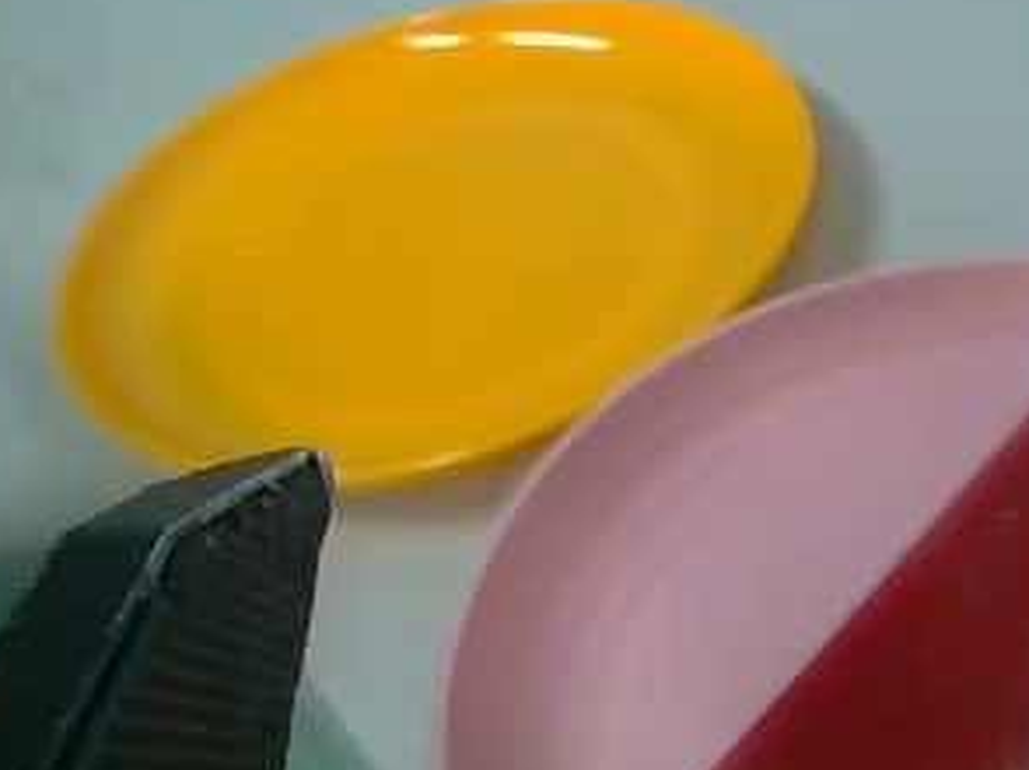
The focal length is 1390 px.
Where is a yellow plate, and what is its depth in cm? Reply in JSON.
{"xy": [439, 229], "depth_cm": 37.0}
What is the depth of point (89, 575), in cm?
7.2
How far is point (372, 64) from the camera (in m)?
0.42
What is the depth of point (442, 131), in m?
0.40
